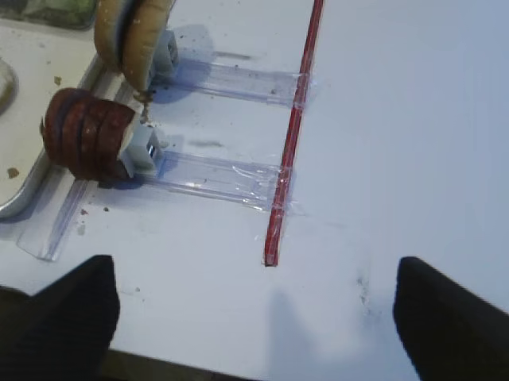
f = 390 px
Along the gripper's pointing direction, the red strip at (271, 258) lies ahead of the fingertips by 0.155 m.
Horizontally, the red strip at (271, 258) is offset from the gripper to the right.
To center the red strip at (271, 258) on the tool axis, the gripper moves 0.012 m to the right and 0.092 m down.
